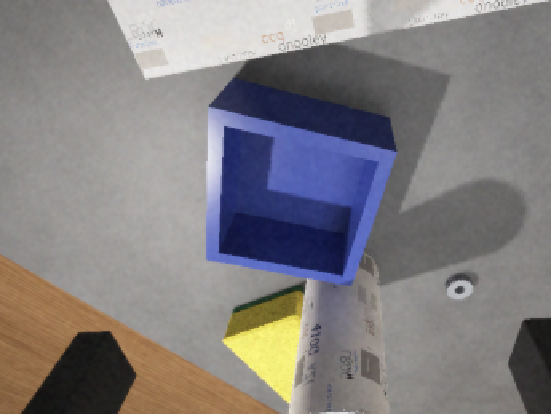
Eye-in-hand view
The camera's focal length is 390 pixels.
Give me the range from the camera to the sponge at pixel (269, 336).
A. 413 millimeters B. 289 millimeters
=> B.
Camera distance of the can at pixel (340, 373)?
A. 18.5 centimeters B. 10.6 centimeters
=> A.
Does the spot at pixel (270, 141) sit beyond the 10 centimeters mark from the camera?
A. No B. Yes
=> B.
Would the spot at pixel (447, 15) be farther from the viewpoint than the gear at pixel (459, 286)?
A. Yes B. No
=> B.
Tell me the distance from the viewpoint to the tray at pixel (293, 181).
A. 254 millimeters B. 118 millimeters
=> A.
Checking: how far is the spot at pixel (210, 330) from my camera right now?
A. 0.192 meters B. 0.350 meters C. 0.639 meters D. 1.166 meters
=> B.
